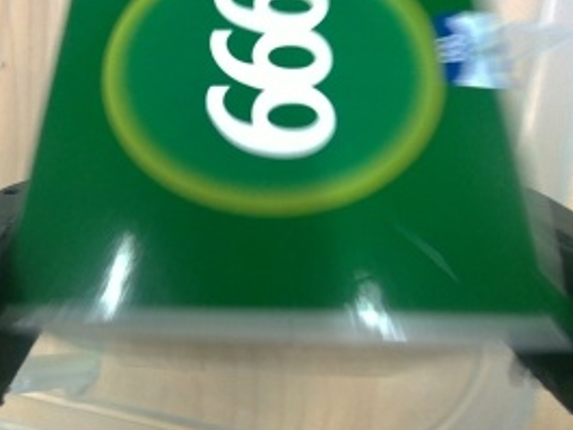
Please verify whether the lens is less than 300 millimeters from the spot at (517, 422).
yes
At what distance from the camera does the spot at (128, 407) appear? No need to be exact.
195 millimeters
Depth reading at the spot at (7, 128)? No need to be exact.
189 millimeters
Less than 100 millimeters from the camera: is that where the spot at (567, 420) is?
no
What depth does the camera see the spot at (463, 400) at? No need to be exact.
199 millimeters
